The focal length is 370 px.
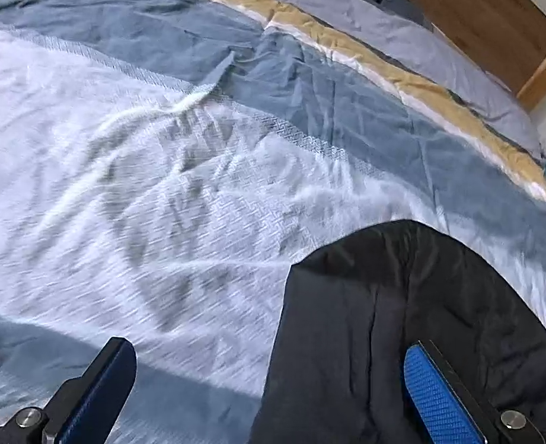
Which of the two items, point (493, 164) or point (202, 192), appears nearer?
point (202, 192)

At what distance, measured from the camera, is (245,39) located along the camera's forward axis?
569mm

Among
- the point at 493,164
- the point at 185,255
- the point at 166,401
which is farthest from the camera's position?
the point at 493,164

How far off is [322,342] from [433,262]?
16.2cm

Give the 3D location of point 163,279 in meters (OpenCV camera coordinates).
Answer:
(-0.078, 0.041, 0.253)

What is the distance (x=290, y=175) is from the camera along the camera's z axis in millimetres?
389

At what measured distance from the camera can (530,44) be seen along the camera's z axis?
1.104 m

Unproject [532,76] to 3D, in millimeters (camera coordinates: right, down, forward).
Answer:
(1117, -649, 1198)

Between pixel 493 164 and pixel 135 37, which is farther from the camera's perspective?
pixel 493 164

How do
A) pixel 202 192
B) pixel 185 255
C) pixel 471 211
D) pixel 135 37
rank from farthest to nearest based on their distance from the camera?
pixel 471 211
pixel 135 37
pixel 202 192
pixel 185 255

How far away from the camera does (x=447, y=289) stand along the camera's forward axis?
0.292 m

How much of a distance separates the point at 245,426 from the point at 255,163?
25.4 cm

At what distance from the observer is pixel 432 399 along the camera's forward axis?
0.284 feet

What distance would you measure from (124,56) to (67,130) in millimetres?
162

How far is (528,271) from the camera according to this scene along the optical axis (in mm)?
535

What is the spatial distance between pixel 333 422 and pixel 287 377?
3.5 cm

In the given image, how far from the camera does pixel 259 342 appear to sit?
10.10 inches

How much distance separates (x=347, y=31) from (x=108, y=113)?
30.83 inches

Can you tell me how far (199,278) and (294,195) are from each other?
0.482 feet

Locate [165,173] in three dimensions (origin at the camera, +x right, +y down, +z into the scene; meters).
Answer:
(-0.095, -0.043, 0.314)

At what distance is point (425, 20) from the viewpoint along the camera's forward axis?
1.088 metres

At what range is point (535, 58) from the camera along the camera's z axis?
113.9cm
